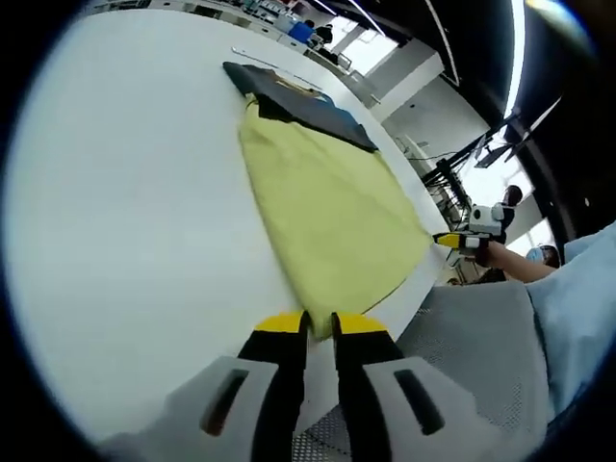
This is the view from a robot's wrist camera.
> What's the z-distance of the yellow garment at (327,207) from the camera?
A) 133 millimetres
B) 201 millimetres
C) 458 millimetres
D) 303 millimetres
B) 201 millimetres
> Could you work out the distance between the spot at pixel (202,264) and the yellow garment at (327,207)?
A) 131 millimetres
B) 277 millimetres
A) 131 millimetres
> does the spot at pixel (195,123) sit further than 300 millimetres away from the lens
A) Yes
B) No
B) No
> Estimate the camera's range to the spot at pixel (428,110).
A) 1943 millimetres
B) 3907 millimetres
B) 3907 millimetres
> Please identify which of the spot at pixel (334,179) and the spot at pixel (202,264) is nearest the camera.
A) the spot at pixel (334,179)
B) the spot at pixel (202,264)
B) the spot at pixel (202,264)
